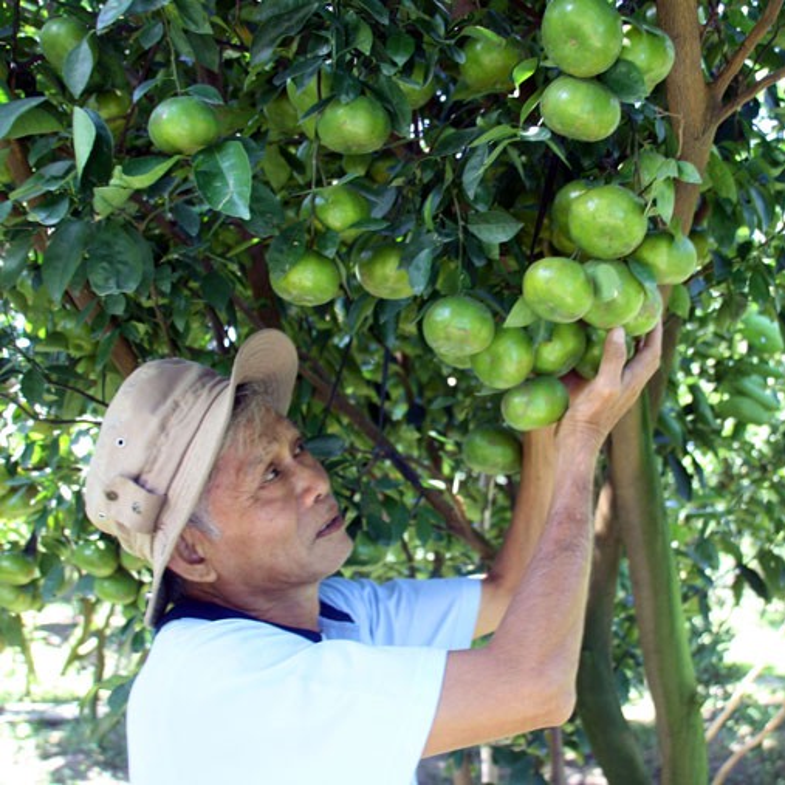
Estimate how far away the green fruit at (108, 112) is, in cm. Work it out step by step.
Edge pixels: (92, 96), (123, 131)
Physical size ≈ 7.3 cm
Apparent size = √((123 - 92)² + (131 - 96)²) = 47 px
Focal length ≈ 1050 px
Depth = focal length × physical size / apparent size = 1050 × 7.3 / 47 = 163.1 cm
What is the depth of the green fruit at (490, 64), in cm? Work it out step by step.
Edge pixels: (461, 63), (518, 63)
Physical size ≈ 7.8 cm
Apparent size = 518 - 461 = 57 px
Depth = focal length × physical size / apparent size = 1050 × 7.8 / 57 = 143.7 cm
